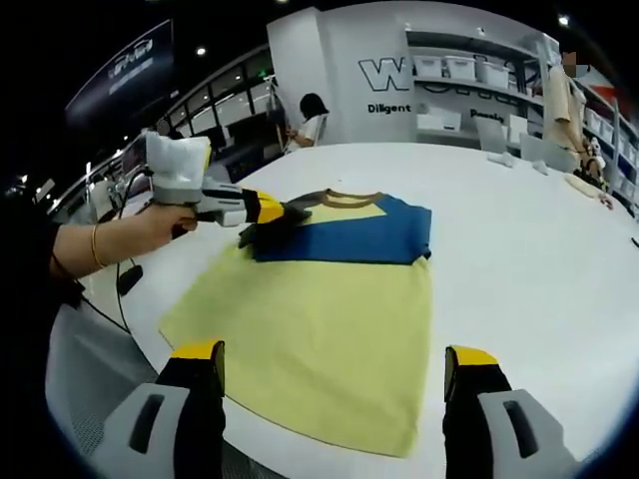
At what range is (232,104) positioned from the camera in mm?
2983

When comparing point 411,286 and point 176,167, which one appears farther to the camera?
point 411,286

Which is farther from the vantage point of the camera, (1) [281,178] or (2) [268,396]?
(1) [281,178]

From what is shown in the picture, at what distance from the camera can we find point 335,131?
8.167 ft

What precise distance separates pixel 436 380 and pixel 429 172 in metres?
0.572

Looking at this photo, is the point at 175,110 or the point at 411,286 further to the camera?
the point at 175,110

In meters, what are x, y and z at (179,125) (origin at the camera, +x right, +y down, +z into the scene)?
(-3.727, -3.089, 3.513)

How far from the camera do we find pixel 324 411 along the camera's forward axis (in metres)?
0.147

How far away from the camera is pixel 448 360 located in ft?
0.281

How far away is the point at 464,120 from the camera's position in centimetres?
180.4

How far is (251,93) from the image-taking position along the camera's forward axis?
277.5 centimetres

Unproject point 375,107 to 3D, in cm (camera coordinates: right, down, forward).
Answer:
(56.2, -177.4, 213.9)

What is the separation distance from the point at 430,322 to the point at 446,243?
0.148m

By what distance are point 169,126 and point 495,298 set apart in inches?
254.30

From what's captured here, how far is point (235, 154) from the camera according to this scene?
6.415 feet

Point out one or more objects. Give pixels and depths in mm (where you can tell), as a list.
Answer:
- white worktop [529,269]
- blue sleeve [349,238]: 339 mm

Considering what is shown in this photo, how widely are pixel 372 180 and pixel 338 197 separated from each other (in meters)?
0.141

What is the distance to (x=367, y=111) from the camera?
2.205 meters
